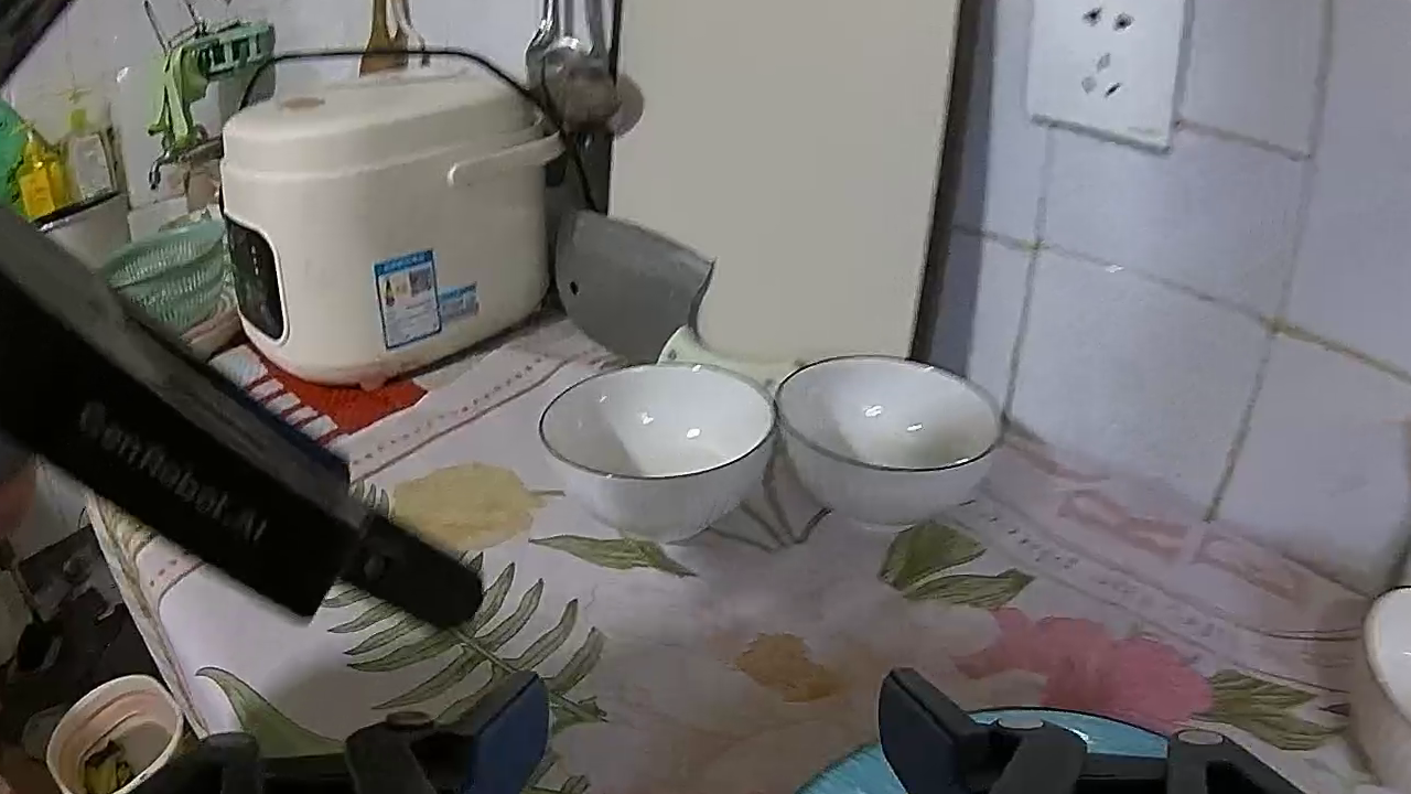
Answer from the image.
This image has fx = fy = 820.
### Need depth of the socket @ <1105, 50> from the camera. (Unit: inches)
14.0 inches

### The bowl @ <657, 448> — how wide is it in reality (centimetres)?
11.4 centimetres

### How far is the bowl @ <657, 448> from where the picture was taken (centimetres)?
45.8 centimetres

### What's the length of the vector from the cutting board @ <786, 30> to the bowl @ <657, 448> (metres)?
0.274 metres

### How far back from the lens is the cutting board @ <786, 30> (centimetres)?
44.9 centimetres

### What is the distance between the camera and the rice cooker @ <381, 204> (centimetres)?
49.0 centimetres

